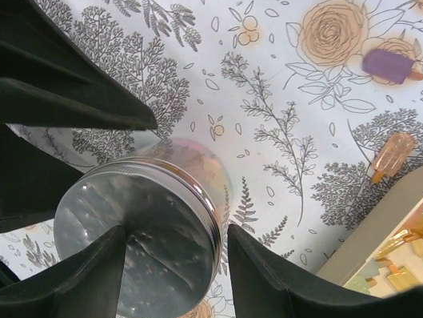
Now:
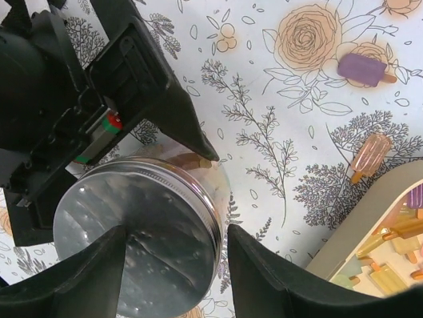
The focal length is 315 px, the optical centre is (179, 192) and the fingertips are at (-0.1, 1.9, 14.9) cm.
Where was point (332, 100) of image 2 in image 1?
[355, 97]
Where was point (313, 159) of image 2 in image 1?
[333, 157]
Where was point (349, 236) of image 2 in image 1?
[367, 237]
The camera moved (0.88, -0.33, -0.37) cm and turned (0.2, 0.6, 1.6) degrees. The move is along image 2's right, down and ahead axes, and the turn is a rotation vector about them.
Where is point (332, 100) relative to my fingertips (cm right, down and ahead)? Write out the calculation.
In image 1: (355, 97)
Lens distortion: small
Without the rotation = (355, 97) rotated by (-0.2, -0.6, -1.6) degrees = (348, 94)
Parallax in x = 348 − 332 = 16 px
Pixels from centre = 348 − 179 = 169 px
Depth = (focal length × move right − pixels from centre × move ahead) / parallax = (315 × 0.88 − 169 × (-0.37)) / 16 = (277.2 − (-62.53)) / 16 = 339.73 / 16 = 21.2 cm
Right of the camera = (x − centre x) × depth / focal length = (332 − 179) × 21.2 / 315 = 10.3 cm
Down from the camera = (y − centre y) × depth / focal length = (100 − 192) × 21.2 / 315 = -6.2 cm
Offset = (right, down, depth) − fingertips = (10.3, -6.2, 21.2) − (-0.1, 1.9, 14.9) = (10.4, -8.1, 6.3) cm
Between the fingers? no
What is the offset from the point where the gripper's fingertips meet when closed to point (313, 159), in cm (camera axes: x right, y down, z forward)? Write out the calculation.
In image 1: (333, 157)
Lens distortion: small
Without the rotation = (333, 157) rotated by (-0.2, -0.6, -1.6) degrees = (328, 154)
Parallax in x = 328 − 313 = 15 px
Pixels from centre = 328 − 179 = 149 px
Depth = (focal length × move right − pixels from centre × move ahead) / parallax = (315 × 0.88 − 149 × (-0.37)) / 15 = (277.2 − (-55.13)) / 15 = 332.33 / 15 = 22.2 cm
Right of the camera = (x − centre x) × depth / focal length = (313 − 179) × 22.2 / 315 = 9.4 cm
Down from the camera = (y − centre y) × depth / focal length = (159 − 192) × 22.2 / 315 = -2.3 cm
Offset = (right, down, depth) − fingertips = (9.4, -2.3, 22.2) − (-0.1, 1.9, 14.9) = (9.5, -4.2, 7.3) cm
Between the fingers? no
